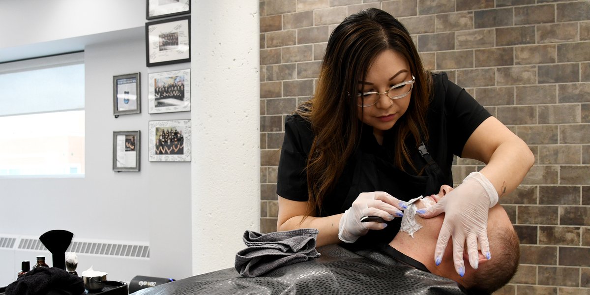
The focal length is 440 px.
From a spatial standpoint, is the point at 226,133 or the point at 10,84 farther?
the point at 10,84

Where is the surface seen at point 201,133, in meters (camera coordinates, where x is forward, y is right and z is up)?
(2.75, -0.58, 0.09)

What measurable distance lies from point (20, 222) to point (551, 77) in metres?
5.08

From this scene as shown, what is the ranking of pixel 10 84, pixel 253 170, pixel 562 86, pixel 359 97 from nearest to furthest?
pixel 359 97, pixel 562 86, pixel 253 170, pixel 10 84

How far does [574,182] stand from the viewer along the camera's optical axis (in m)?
2.33

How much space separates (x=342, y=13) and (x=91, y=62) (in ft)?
9.02

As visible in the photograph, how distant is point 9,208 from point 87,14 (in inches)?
96.4

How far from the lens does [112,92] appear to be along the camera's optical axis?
13.6 feet

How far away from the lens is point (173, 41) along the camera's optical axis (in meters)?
3.35

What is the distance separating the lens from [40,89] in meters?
4.76

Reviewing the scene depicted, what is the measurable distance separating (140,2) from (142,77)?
653 mm

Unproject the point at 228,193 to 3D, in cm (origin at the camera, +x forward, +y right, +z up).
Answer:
(271, -41, -29)

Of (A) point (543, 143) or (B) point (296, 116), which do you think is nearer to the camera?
(B) point (296, 116)

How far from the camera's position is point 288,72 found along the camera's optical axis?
2.80 m

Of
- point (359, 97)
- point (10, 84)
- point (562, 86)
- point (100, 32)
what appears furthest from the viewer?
point (10, 84)

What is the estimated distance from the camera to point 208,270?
2.75 meters

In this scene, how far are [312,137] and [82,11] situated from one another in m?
3.31

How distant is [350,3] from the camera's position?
8.79ft

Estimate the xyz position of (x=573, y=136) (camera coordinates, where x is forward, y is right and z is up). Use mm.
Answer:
(2328, 1480, 56)

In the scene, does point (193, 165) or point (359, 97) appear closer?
point (359, 97)

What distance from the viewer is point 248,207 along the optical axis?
108 inches

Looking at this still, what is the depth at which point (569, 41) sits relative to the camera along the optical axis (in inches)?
91.4

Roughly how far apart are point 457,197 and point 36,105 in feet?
16.2
